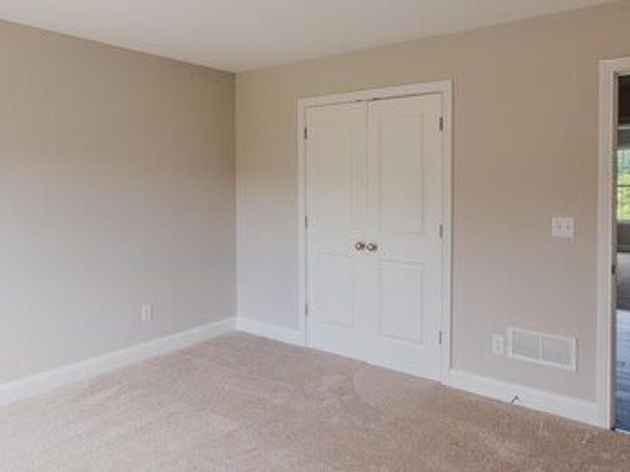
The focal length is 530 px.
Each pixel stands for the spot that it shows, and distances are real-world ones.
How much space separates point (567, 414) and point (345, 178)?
216cm

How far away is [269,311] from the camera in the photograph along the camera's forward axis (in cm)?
473

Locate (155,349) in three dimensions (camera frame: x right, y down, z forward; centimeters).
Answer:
(-125, 87, 427)

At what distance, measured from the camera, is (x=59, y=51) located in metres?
3.48

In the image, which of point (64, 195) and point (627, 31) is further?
point (64, 195)

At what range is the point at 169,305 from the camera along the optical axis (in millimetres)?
4363

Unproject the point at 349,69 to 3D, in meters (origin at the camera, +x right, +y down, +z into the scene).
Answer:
(0.27, -1.28, 3.96)

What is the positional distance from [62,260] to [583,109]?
3.43 meters

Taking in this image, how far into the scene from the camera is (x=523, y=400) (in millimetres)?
3325

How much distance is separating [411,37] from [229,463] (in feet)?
9.27

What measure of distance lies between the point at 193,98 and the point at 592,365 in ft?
11.4

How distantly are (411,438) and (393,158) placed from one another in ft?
6.13

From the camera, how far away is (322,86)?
413cm

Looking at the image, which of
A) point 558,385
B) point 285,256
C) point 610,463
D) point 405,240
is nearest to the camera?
point 610,463

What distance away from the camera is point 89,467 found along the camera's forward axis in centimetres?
271

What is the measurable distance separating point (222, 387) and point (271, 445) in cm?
85

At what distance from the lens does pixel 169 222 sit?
4284mm

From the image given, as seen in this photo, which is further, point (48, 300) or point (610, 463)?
point (48, 300)

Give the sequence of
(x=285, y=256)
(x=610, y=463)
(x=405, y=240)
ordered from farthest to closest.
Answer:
(x=285, y=256), (x=405, y=240), (x=610, y=463)

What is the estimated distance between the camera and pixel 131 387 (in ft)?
12.0

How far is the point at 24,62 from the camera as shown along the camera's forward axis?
10.9 ft

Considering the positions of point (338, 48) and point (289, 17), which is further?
point (338, 48)

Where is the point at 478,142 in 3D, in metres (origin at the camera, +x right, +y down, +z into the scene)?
(1.07, -0.62, 3.37)
